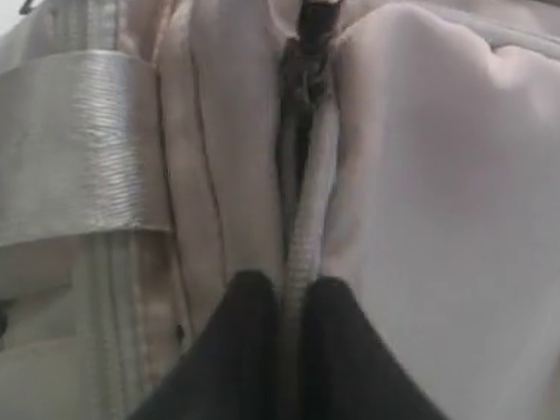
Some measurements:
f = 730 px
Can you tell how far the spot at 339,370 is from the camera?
about 8.9 centimetres
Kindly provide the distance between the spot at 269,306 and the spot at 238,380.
about 2.0 centimetres
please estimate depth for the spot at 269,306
about 10.6 centimetres
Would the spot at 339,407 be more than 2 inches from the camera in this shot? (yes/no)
yes
